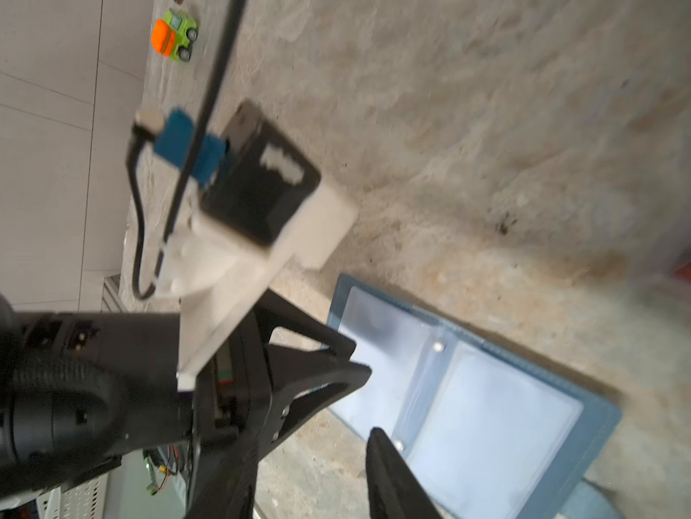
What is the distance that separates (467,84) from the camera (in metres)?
0.19

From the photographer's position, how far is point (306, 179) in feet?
0.28

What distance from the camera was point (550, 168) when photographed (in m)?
0.17

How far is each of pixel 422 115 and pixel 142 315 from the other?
0.19 meters

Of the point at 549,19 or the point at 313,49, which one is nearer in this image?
the point at 549,19

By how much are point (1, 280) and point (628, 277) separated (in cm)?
73.5

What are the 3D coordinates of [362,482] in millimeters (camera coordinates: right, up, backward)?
(12, -162, -219)

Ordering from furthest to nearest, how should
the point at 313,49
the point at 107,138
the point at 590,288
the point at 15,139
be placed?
the point at 107,138 > the point at 15,139 > the point at 313,49 > the point at 590,288

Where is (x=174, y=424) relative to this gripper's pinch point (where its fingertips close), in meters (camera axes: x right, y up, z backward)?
(-0.054, -0.005, -0.014)

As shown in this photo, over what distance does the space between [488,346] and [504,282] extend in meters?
0.04

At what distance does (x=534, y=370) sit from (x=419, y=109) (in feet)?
0.52

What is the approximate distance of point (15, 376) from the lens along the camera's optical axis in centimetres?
8.0

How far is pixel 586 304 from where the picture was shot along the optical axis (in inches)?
6.18

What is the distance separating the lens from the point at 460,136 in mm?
188

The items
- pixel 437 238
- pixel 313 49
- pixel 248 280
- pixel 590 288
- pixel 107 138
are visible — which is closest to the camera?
pixel 248 280

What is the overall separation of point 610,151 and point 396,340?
0.14 m

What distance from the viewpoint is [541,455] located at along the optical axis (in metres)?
0.16

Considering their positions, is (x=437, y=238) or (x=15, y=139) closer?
(x=437, y=238)

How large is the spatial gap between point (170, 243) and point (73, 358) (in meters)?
0.05

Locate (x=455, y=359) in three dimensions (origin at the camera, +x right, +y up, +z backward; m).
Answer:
(0.066, -0.058, -0.184)

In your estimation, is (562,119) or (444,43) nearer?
(562,119)

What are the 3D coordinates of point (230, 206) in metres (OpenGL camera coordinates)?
(-0.034, 0.014, -0.081)

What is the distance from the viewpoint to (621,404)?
15.0 centimetres

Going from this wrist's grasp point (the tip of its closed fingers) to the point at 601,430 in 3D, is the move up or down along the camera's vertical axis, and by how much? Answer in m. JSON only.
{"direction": "down", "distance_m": 0.019}

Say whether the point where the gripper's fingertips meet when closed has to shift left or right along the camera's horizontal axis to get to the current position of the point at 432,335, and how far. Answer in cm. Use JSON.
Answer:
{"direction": "right", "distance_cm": 6.8}

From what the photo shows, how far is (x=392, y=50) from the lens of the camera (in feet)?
0.69

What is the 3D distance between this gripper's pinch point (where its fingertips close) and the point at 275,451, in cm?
22.4
